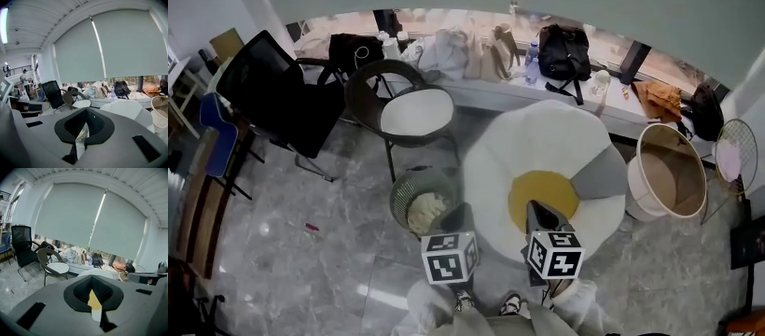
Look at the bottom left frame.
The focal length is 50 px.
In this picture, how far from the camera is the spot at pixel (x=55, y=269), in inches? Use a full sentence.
The depth of the spot at pixel (x=55, y=269) is 29.3 inches.

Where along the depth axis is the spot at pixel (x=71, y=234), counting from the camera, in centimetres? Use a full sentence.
The spot at pixel (x=71, y=234) sits 113.3 centimetres from the camera.

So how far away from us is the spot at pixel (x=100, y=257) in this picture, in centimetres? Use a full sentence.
Looking through the camera, the spot at pixel (x=100, y=257) is about 129.8 centimetres away.

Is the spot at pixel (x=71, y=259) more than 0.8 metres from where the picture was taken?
yes

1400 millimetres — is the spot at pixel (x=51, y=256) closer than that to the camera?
yes

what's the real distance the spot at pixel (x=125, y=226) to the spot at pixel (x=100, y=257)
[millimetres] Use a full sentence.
The vector from the spot at pixel (x=125, y=226) to the spot at pixel (x=100, y=257) has a length of 1122 millimetres.

